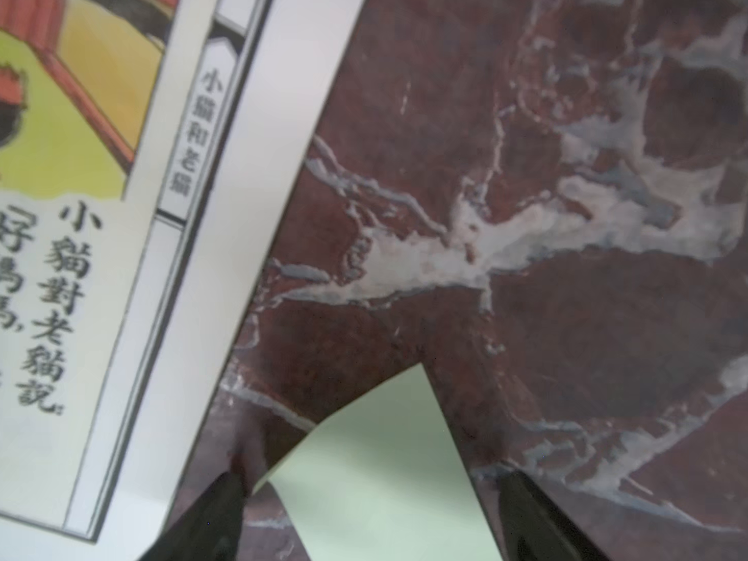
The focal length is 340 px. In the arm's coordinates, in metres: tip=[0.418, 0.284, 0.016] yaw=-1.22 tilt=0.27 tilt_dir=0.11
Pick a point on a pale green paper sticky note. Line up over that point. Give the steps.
Pale green paper sticky note: at (373, 487)
Spot straight below the gripper: (371, 481)
Offset right in the picture ~ 0.000 m
Offset up in the picture ~ -0.002 m
Picture right, in the arm's axes = (cos(yaw), sin(yaw)) = (cos(-1.22), sin(-1.22)) = (0.344, -0.939)
Picture up, in the arm's axes = (-sin(yaw), cos(yaw)) = (0.939, 0.344)
Move = offset right * picture right + offset up * picture up = 0.000 * (0.344, -0.939) + (-0.002) * (0.939, 0.344) = (-0.002, -0.001) m
New position = tip + move = (0.418, 0.284) + (-0.002, -0.001) = (0.416, 0.283) m
Distance to move = sqrt((-0.002)**2 + (-0.001)**2) = 0.002 m
Lined up before moving (within 0.02 m)? 0.002 < 0.02, so yes
